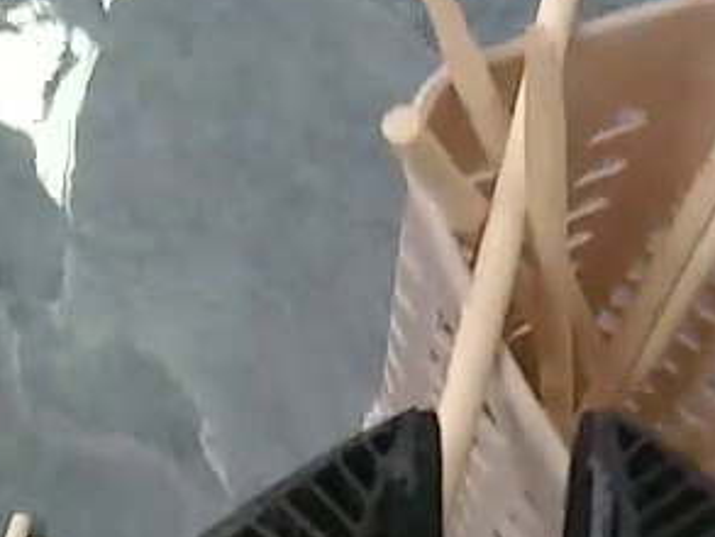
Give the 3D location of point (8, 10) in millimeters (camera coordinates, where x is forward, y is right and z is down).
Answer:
(360, -106, -80)

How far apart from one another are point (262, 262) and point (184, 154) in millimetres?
43

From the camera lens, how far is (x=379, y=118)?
351 mm

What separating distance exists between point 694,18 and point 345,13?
20.2cm

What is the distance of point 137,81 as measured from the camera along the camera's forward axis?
0.351 meters

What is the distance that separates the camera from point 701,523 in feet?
0.333

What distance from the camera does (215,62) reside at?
35.6 cm

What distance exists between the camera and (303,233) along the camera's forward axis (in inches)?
13.04

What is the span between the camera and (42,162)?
0.337 m

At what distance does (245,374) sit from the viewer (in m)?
0.311

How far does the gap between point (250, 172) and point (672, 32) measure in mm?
179

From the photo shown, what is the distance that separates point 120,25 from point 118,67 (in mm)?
16

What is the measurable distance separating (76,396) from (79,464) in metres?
0.019

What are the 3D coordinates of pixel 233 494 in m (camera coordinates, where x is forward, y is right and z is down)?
(0.297, -0.032, 0.059)

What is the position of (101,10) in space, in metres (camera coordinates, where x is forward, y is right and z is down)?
(0.362, -0.080, -0.081)

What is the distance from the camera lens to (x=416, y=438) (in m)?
0.122

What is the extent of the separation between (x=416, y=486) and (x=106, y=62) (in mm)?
263

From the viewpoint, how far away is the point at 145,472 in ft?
0.980
